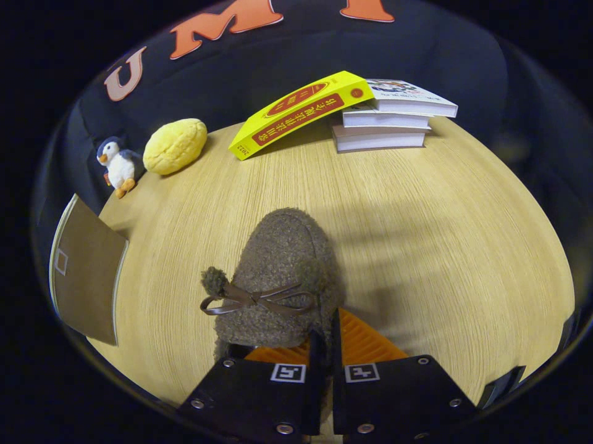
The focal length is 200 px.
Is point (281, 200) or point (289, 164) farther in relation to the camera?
point (289, 164)

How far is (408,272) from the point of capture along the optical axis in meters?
0.159

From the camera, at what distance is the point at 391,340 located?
12.7cm

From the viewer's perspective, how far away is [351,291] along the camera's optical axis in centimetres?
16.5

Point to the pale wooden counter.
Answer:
[451,234]

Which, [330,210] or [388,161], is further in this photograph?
[388,161]

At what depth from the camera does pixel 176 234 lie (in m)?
0.279

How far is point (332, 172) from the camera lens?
26.8 centimetres

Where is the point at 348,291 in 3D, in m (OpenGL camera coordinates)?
(0.045, -0.071, -0.166)

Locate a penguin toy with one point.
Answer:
[118, 165]

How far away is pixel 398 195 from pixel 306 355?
0.213 m

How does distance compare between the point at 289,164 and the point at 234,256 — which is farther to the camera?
the point at 289,164

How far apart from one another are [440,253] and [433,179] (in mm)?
126

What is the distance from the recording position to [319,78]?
0.420 meters

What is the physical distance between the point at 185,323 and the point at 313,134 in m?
0.405

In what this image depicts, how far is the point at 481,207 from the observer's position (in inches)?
6.87

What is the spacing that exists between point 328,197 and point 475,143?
0.359 m

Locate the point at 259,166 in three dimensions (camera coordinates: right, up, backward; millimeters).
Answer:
(-63, 105, -323)

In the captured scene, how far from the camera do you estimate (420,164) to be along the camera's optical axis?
0.244 m

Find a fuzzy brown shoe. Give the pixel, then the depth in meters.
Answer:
(280, 278), 0.130 meters

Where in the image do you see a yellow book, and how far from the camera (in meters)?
(299,110), 0.267 meters
